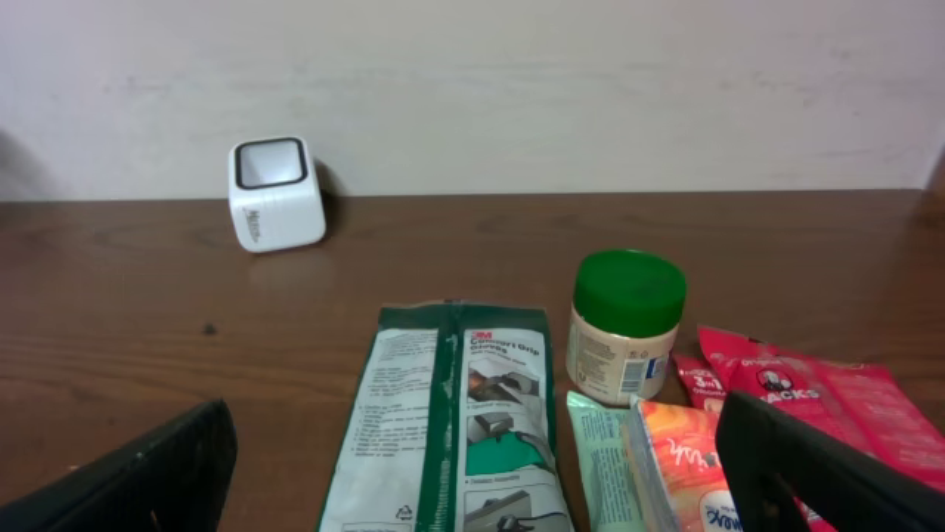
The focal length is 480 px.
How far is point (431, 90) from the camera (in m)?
0.556
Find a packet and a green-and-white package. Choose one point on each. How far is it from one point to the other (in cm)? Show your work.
Packet: at (445, 466), depth ≈ 26.1 cm
Green-and-white package: at (612, 497), depth ≈ 23.5 cm
Offset across the image ≈ 8.4 cm
Depth offset = 26.1 − 23.5 = 2.6 cm
Straight-line distance = √(offset across the image² + depth offset²) = √(8.4² + 2.6²) = 8.8 cm
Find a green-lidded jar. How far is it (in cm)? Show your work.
Location: (631, 282)
Edge pixels: (572, 318), (674, 335)
Size in the image = √((674 − 572)² + (335 − 318)²) = 103 px
True size ≈ 6.0 cm
Distance from the camera = focal length × true size / size in the image = 480 × 6.0 / 103 = 28.0 cm
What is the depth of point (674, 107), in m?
0.560
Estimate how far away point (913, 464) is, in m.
0.236
